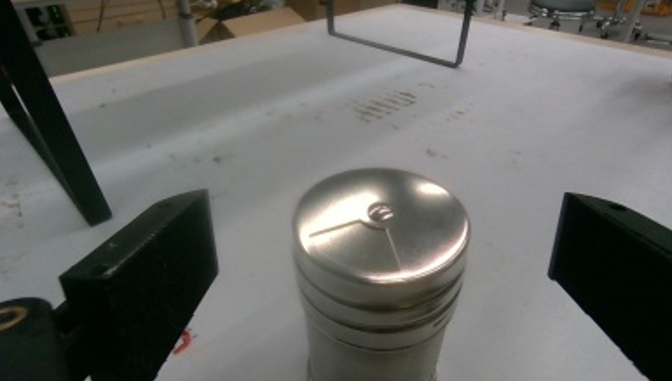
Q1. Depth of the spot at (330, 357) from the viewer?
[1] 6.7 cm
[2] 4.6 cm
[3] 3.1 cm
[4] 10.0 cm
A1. [4] 10.0 cm

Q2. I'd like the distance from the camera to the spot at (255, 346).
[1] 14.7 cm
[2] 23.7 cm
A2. [1] 14.7 cm

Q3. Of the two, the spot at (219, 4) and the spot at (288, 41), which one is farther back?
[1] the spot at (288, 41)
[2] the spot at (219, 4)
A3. [2] the spot at (219, 4)

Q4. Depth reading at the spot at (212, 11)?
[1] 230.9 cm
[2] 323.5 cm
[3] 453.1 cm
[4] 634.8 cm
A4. [1] 230.9 cm

